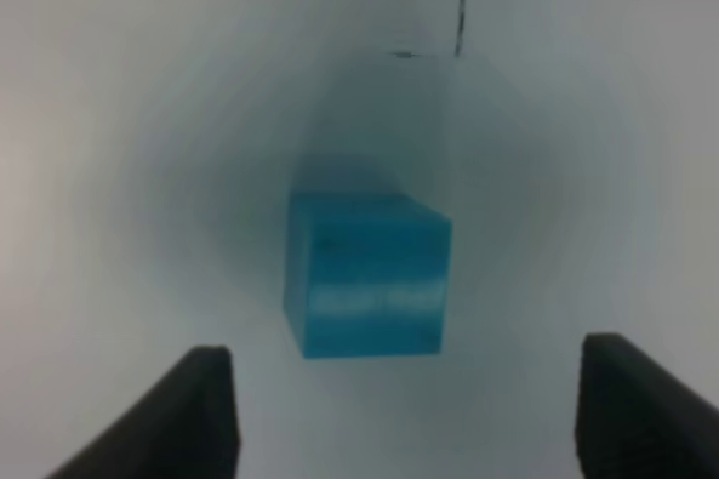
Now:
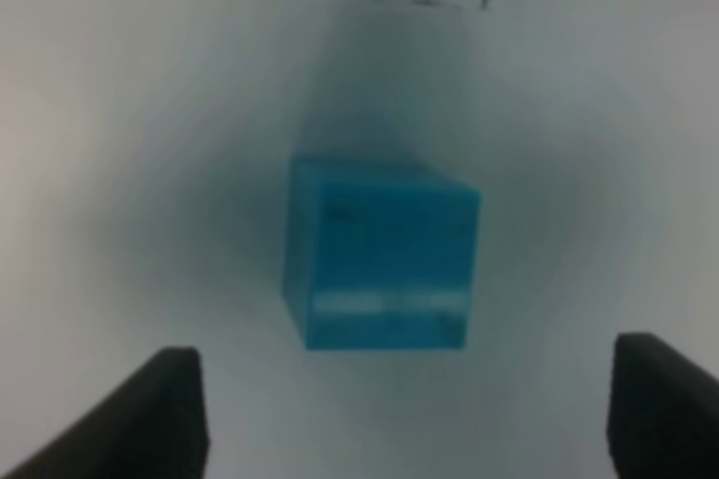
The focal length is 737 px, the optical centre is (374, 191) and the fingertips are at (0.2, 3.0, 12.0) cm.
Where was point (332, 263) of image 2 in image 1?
[323, 285]
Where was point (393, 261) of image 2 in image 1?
[376, 281]
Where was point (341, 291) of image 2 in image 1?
[331, 309]
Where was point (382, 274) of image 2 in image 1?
[367, 292]
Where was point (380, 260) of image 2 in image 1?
[364, 280]
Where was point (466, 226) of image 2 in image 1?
[439, 250]
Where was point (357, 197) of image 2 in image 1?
[344, 230]
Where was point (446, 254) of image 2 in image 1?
[422, 273]
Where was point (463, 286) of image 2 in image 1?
[438, 300]
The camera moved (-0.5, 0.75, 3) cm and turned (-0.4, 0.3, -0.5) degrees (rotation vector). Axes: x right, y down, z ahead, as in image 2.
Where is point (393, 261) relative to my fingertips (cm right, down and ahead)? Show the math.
In image 1: (376, 281)
Lens distortion: small
Without the rotation = (376, 281) rotated by (0.4, -0.3, 0.5) degrees = (371, 276)
Parallax in x = 371 − 393 = -22 px
Pixels from centre = 371 − 374 = -3 px
Depth = (focal length × move right − pixels from centre × move ahead) ÷ parallax = (737 × (-0.5) − (-3) × 3) ÷ (-22) = (-368.5 − (-9)) ÷ (-22) = -359.5 ÷ (-22) = 16.3 cm
Right of the camera = (x − centre x) × depth ÷ focal length = (393 − 374) × 16.3 ÷ 737 = 0.4 cm
Down from the camera = (y − centre y) × depth ÷ focal length = (261 − 191) × 16.3 ÷ 737 = 1.5 cm
Offset = (right, down, depth) − fingertips = (0.4, 1.5, 16.3) − (0.2, 3.0, 12.0) = (0.2, -1.5, 4.3) cm
Between the fingers? no
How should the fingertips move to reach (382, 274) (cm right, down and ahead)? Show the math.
In image 1: (367, 292)
Lens distortion: small
Without the rotation = (367, 292) rotated by (0.4, -0.3, 0.5) degrees = (362, 287)
Parallax in x = 362 − 382 = -20 px
Pixels from centre = 362 − 374 = -12 px
Depth = (focal length × move right − pixels from centre × move ahead) ÷ parallax = (737 × (-0.5) − (-12) × 3) ÷ (-20) = (-368.5 − (-36)) ÷ (-20) = -332.5 ÷ (-20) = 16.6 cm
Right of the camera = (x − centre x) × depth ÷ focal length = (382 − 374) × 16.6 ÷ 737 = 0.2 cm
Down from the camera = (y − centre y) × depth ÷ focal length = (274 − 191) × 16.6 ÷ 737 = 1.9 cm
Offset = (right, down, depth) − fingertips = (0.2, 1.9, 16.6) − (0.2, 3.0, 12.0) = (0.0, -1.1, 4.6) cm
Between the fingers? no
